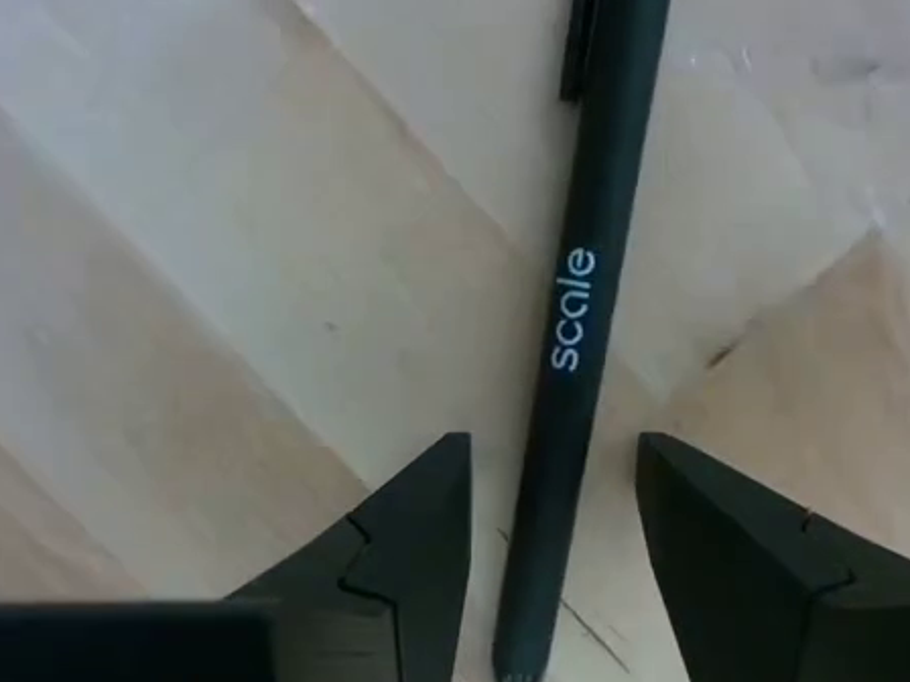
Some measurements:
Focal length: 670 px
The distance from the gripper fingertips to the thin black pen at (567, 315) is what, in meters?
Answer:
0.026
